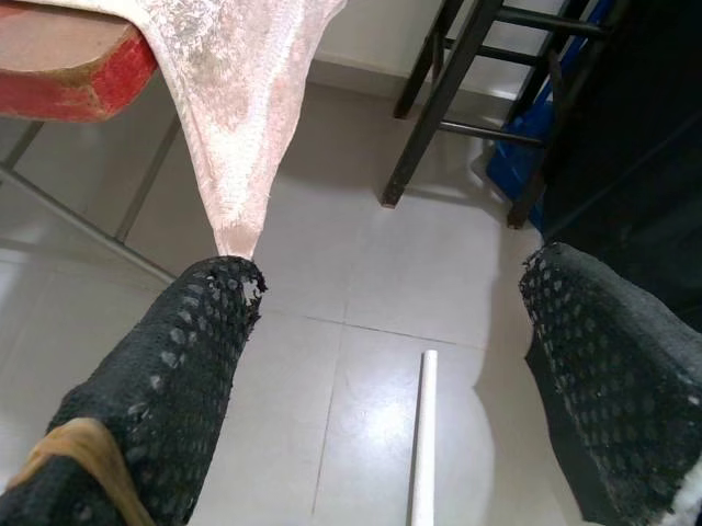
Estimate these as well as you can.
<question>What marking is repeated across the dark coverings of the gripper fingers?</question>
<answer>Small grey dots</answer>
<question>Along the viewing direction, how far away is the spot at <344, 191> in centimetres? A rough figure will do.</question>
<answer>Around 103 centimetres.</answer>
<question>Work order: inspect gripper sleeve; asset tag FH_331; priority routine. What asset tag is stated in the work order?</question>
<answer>FH_331</answer>
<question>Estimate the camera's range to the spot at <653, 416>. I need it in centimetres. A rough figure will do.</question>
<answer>Around 6 centimetres.</answer>
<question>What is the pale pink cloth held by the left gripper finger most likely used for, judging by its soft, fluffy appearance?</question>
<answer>Wiping or drying</answer>
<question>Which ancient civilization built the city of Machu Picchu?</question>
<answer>Machu Picchu was built by the Inca civilization in the fifteenth century.</answer>
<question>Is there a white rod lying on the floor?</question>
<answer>Yes, there is.</answer>
